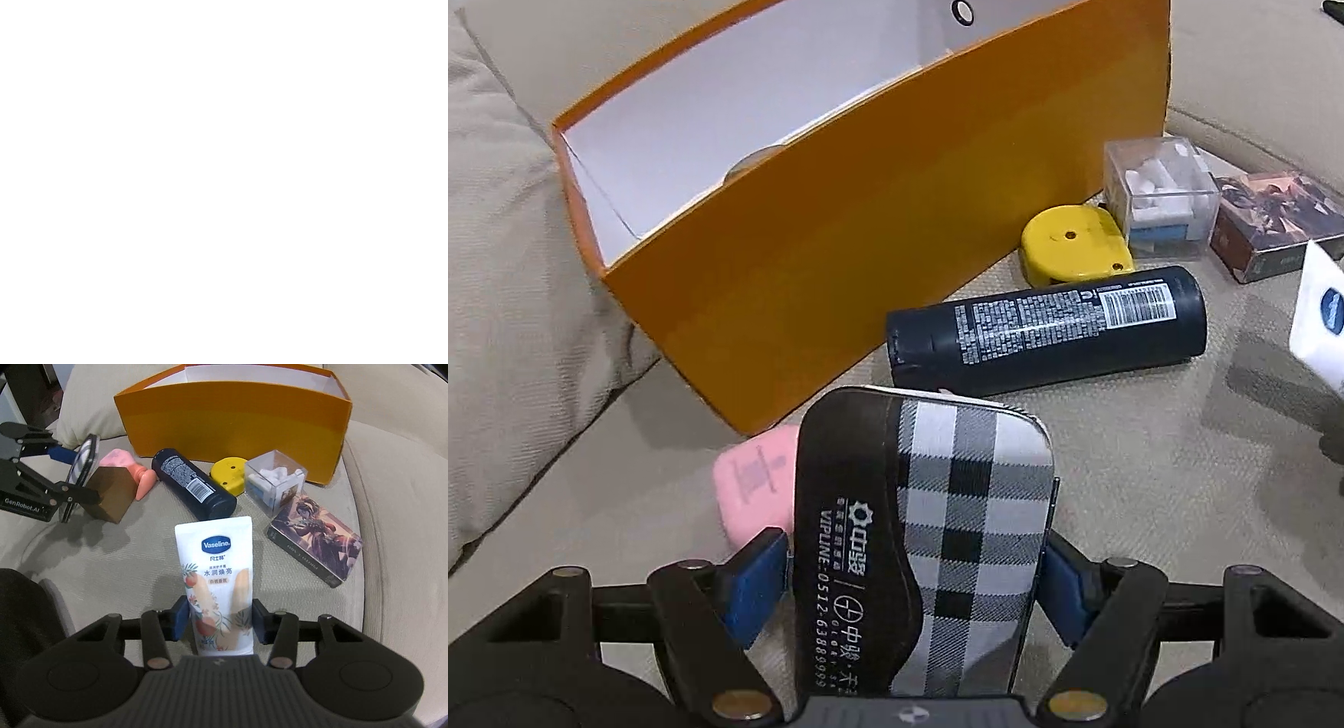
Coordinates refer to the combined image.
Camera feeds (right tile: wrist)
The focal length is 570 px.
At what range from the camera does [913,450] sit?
0.353ft

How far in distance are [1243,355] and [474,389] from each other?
38.5 cm

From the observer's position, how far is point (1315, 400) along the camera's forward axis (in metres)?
0.185

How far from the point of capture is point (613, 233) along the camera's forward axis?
0.972ft

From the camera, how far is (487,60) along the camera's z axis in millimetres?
340

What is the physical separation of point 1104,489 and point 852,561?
12.4cm

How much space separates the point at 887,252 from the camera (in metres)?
0.224

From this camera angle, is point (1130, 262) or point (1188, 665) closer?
point (1188, 665)

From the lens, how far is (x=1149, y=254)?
0.239 metres

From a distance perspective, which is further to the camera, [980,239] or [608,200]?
[608,200]

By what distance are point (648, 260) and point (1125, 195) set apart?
0.186 metres

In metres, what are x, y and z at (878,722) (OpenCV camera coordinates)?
(-0.002, 0.040, 0.055)

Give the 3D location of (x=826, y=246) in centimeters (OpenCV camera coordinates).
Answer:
(-2.6, -4.4, 20.5)

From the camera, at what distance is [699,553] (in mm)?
230

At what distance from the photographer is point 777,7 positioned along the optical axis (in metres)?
0.314

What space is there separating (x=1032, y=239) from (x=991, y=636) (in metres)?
0.181

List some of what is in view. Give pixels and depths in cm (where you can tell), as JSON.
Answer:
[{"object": "black-and-white plaid glasses case", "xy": [964, 504]}, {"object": "tube", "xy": [1343, 335], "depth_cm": 14.7}, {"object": "orange box", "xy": [879, 221], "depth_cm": 21.2}]
